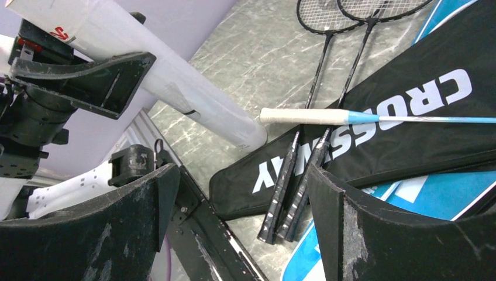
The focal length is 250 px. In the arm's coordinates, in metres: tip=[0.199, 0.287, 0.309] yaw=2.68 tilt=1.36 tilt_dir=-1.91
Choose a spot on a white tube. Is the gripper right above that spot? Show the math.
White tube: at (90, 23)
Spot straight below the gripper: (346, 225)
Error right in the image ≈ -0.144 m
Error up in the image ≈ 0.157 m
Image right, in the arm's axes = (cos(yaw), sin(yaw)) = (cos(2.68), sin(2.68)) = (-0.895, 0.445)
Image up, in the arm's axes = (-sin(yaw), cos(yaw)) = (-0.445, -0.895)
Move = error right × image right + error up × image up = -0.144 × (-0.895, 0.445) + 0.157 × (-0.445, -0.895) = (0.059, -0.205) m
Target = tip + move = (0.199, 0.287) + (0.059, -0.205) = (0.258, 0.082) m
Length of the move = √(0.059² + (-0.205)²) = 0.213 m
Lined up (within 0.02 m)? 0.213 ≥ 0.02, so no
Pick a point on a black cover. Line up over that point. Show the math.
Black cover: at (436, 82)
Spot straight below the gripper: (346, 225)
Error right in the image ≈ 0.160 m
Error up in the image ≈ 0.189 m
Image right, in the arm's axes = (cos(yaw), sin(yaw)) = (cos(2.68), sin(2.68)) = (-0.895, 0.445)
Image up, in the arm's axes = (-sin(yaw), cos(yaw)) = (-0.445, -0.895)
Move = error right × image right + error up × image up = 0.160 × (-0.895, 0.445) + 0.189 × (-0.445, -0.895) = (-0.227, -0.098) m
Target = tip + move = (0.199, 0.287) + (-0.227, -0.098) = (-0.028, 0.189) m
Length of the move = √((-0.227)² + (-0.098)²) = 0.247 m
Lined up before moving (within 0.02 m)? 0.247 ≥ 0.02, so no
